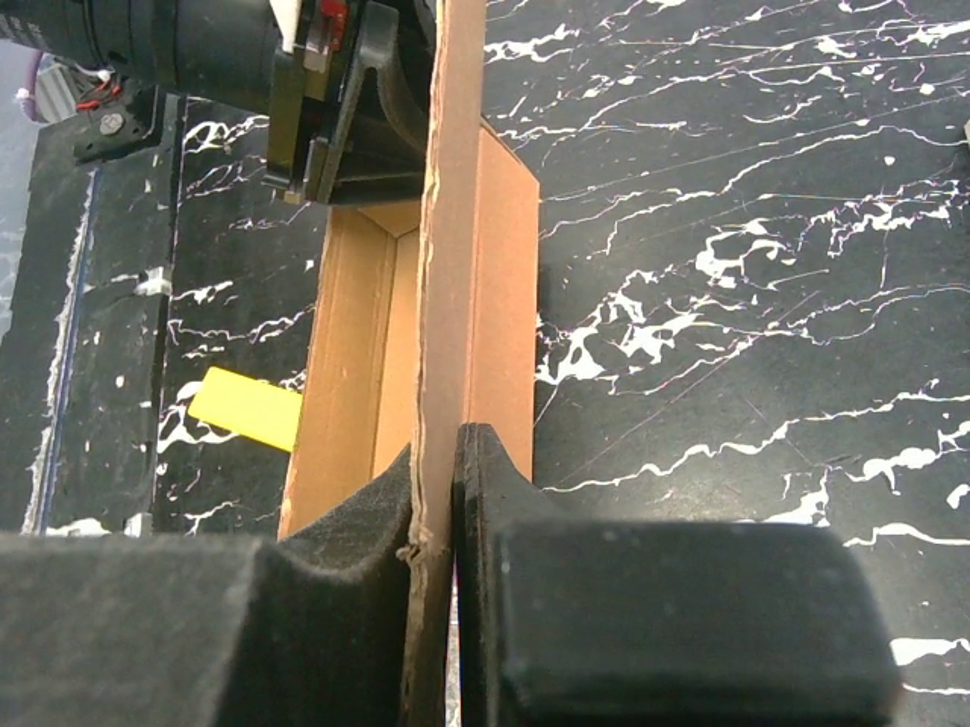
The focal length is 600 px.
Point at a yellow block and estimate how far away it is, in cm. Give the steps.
Pixel: (258, 409)
Endpoints: (238, 434), (257, 381)
Size in pixels = sqrt((257 - 238)^2 + (434 - 381)^2) = 56 px
Physical size: about 2.9 cm
Depth = focal length * physical size / size in pixels = 600 * 2.9 / 56 = 31.1 cm
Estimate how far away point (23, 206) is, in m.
0.44
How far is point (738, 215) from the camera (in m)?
0.30
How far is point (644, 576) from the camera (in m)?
0.04
